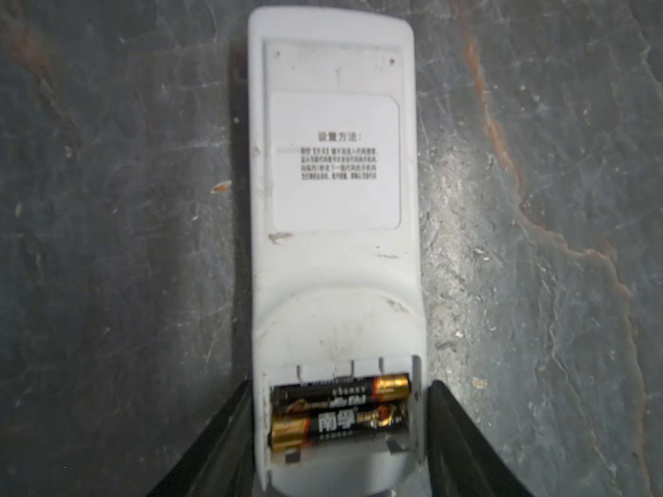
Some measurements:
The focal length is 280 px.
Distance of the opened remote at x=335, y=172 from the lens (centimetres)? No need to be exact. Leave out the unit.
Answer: 9
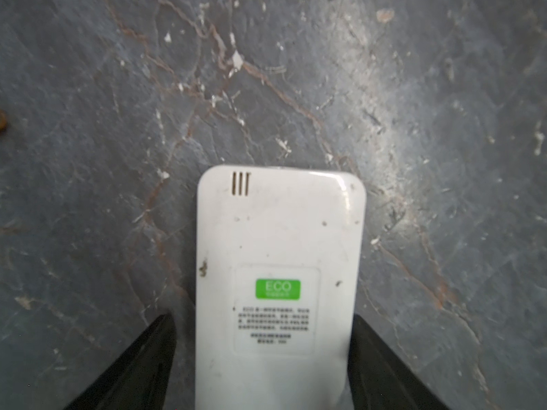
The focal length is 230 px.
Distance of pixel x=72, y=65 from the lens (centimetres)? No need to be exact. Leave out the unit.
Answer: 8
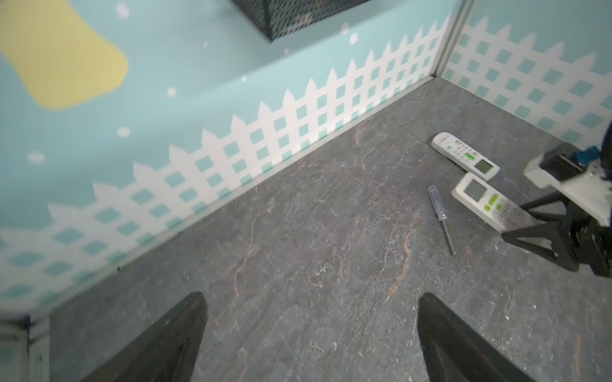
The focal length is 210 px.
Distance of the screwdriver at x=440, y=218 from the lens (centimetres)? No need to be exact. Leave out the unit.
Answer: 44
